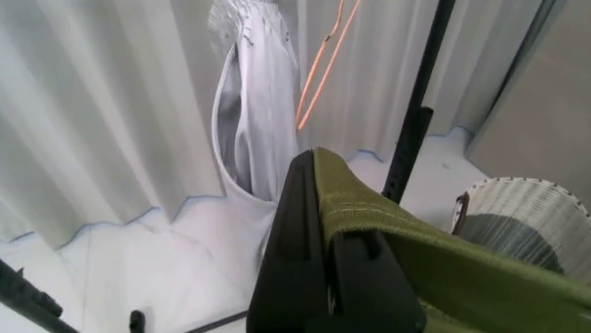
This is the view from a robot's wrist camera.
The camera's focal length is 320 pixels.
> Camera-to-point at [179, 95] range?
39.4 in
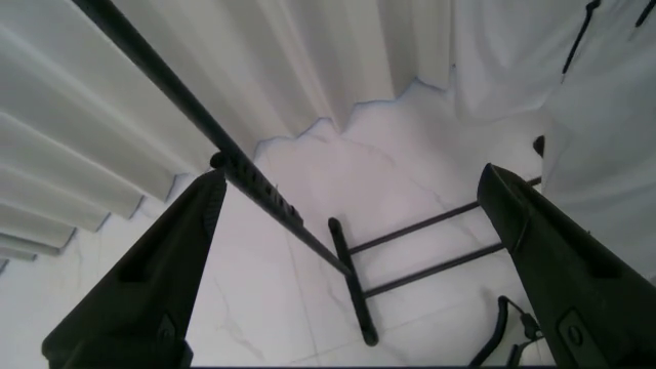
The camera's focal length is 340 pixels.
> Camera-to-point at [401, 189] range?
43.7 in
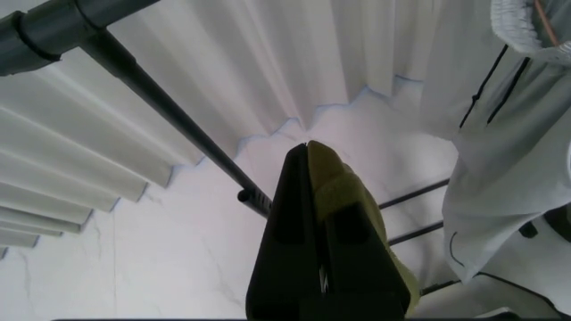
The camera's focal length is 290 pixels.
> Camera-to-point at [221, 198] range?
53.8 in
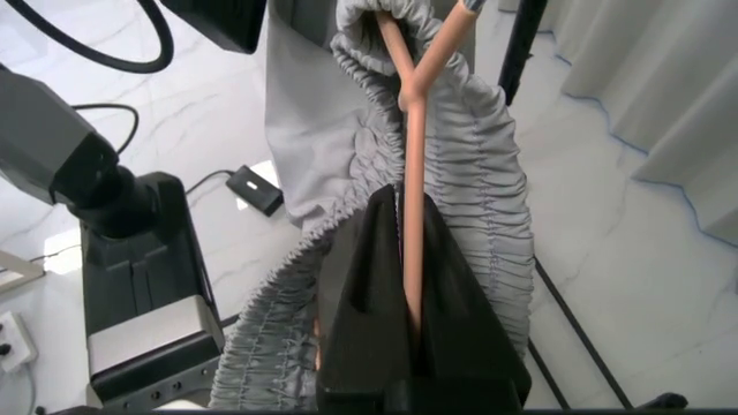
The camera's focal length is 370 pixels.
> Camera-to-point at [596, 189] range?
46.9 in
